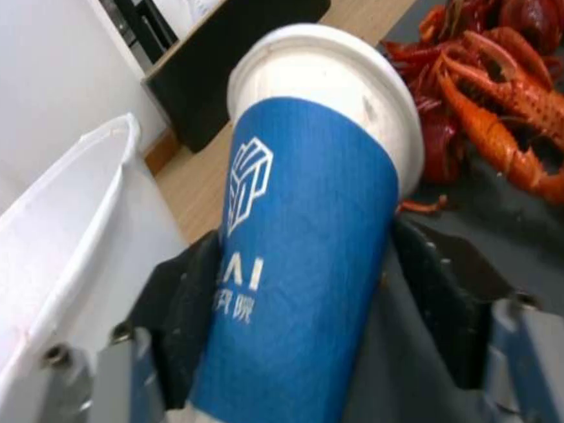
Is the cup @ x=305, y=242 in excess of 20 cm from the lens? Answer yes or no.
no
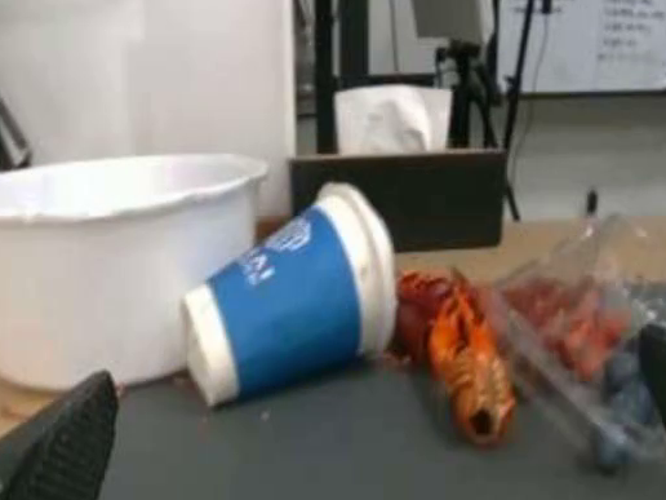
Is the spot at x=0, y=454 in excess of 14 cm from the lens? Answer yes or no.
no
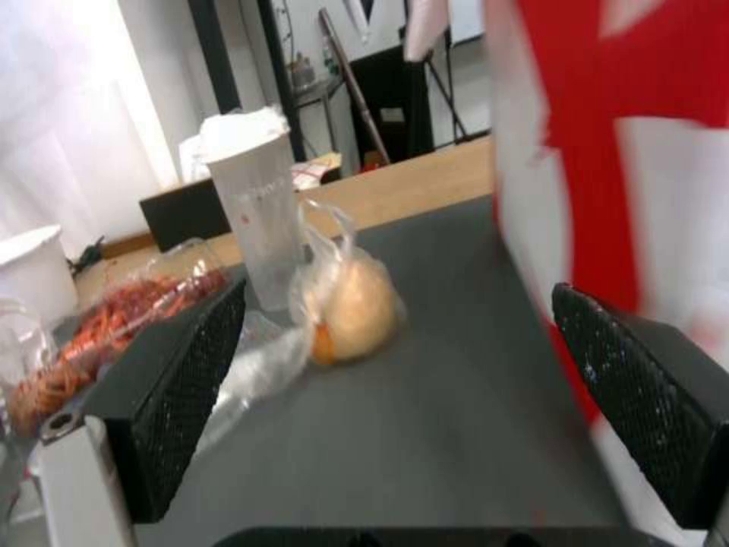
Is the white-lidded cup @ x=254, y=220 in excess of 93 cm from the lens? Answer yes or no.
no
